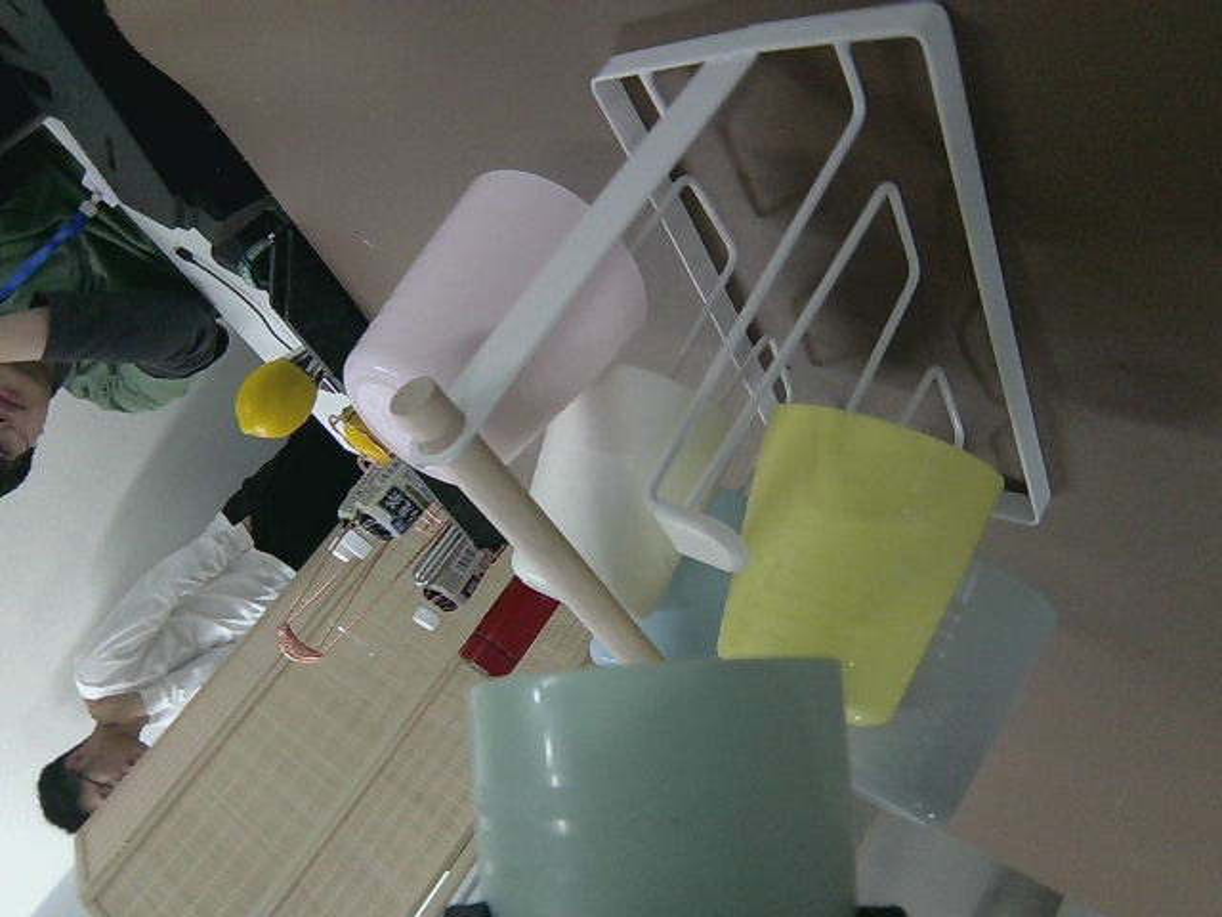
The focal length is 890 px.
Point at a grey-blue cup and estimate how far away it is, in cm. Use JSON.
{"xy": [673, 788], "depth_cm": 11.9}
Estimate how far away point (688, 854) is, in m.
0.118
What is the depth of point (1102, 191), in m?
0.262
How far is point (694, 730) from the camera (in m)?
0.121
